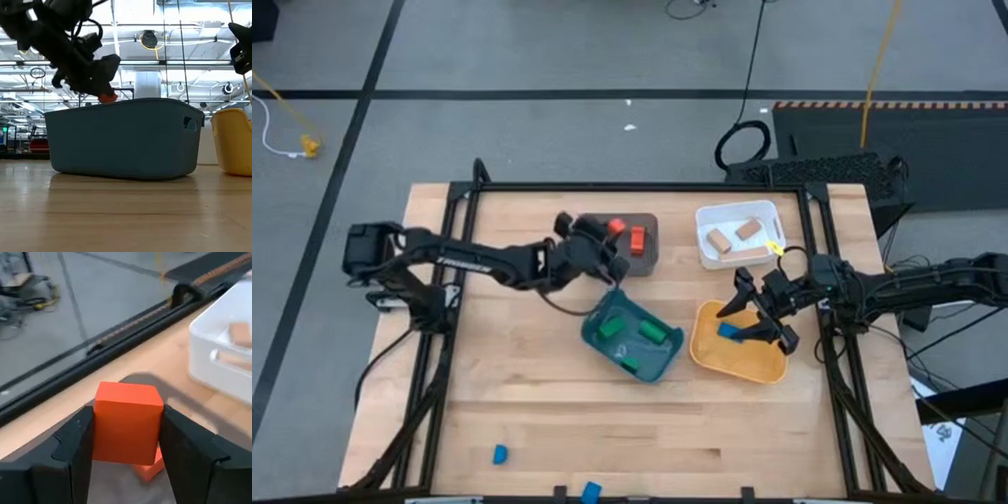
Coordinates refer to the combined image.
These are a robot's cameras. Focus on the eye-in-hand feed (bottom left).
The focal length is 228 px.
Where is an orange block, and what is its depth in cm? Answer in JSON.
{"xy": [127, 422], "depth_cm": 9.8}
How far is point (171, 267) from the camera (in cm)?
282.3
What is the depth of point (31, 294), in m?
2.640
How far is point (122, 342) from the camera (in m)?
0.389
